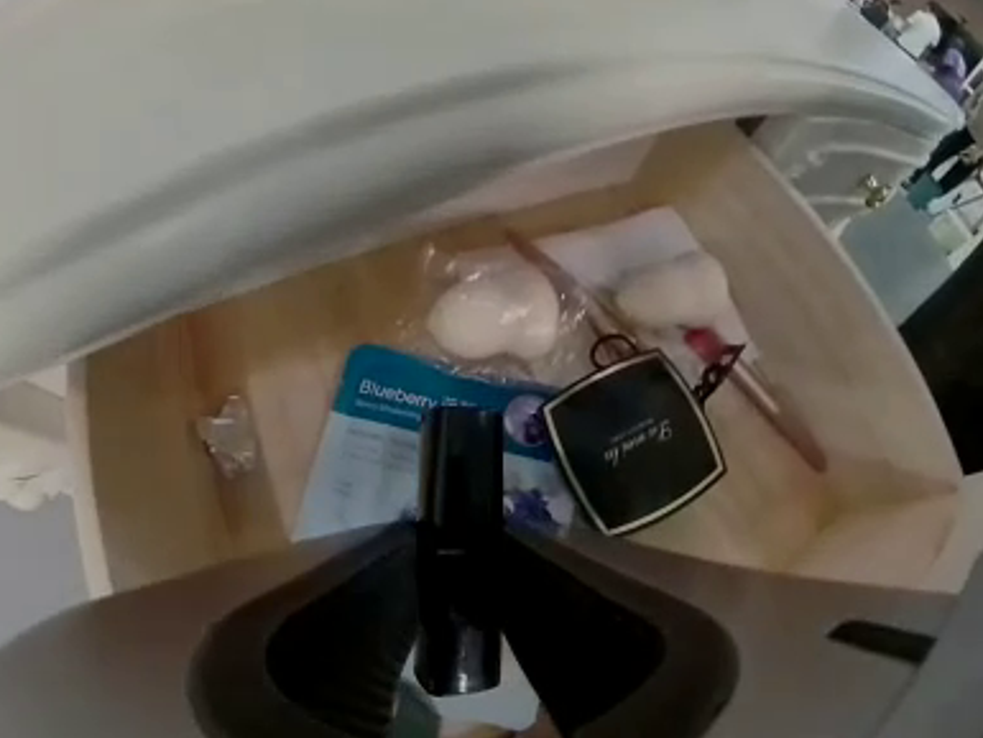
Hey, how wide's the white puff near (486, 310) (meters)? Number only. 0.036
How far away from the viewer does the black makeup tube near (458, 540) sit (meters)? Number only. 0.099
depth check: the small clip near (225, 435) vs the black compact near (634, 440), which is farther small clip
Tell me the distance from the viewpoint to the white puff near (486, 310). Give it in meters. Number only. 0.166
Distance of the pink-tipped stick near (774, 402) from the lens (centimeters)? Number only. 17.2
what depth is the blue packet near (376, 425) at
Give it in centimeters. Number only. 16.5
